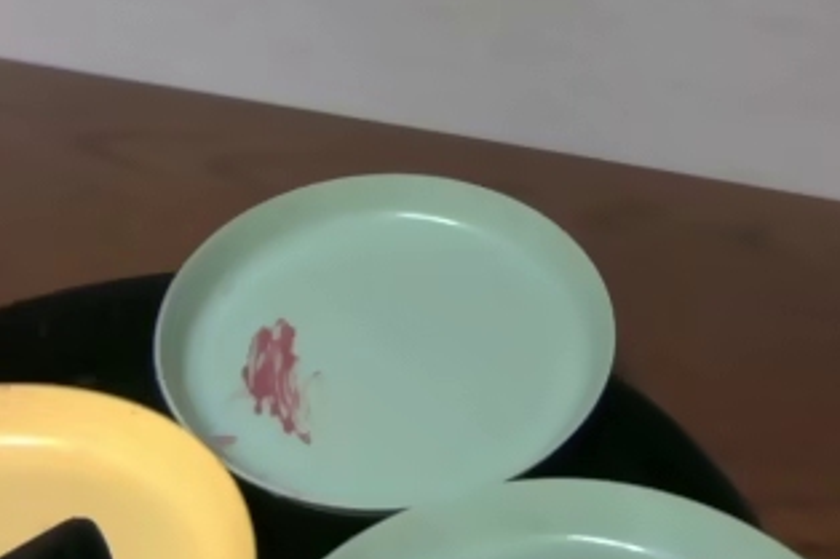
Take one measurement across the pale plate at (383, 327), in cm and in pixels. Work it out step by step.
Real size ≈ 18.3 cm
Opposite edges: (156, 343), (613, 343)
Apparent size = 613 - 156 = 457 px
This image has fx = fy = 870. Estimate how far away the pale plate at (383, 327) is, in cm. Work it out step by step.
Distance from the camera = focal length × real size / apparent size = 870 × 18.3 / 457 = 34.8 cm
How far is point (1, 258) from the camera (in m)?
0.424
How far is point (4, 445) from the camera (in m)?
0.302
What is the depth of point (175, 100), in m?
0.612
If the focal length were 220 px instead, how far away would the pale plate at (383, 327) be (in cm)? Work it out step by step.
Distance from the camera = focal length × real size / apparent size = 220 × 18.3 / 457 = 8.8 cm
